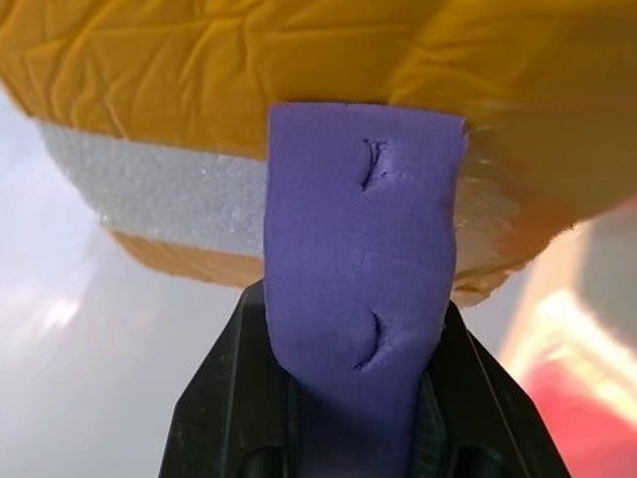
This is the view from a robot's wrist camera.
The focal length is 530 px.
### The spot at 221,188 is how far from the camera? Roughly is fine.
8 cm

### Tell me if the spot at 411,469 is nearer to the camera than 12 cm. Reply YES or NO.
YES

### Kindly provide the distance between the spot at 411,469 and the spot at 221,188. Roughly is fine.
5 cm

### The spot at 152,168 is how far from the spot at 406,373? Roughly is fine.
5 cm

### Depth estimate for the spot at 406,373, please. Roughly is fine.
7 cm

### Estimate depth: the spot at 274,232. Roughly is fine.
6 cm

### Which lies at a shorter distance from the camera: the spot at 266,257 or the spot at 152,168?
the spot at 266,257

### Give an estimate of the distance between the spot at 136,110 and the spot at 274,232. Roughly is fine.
3 cm

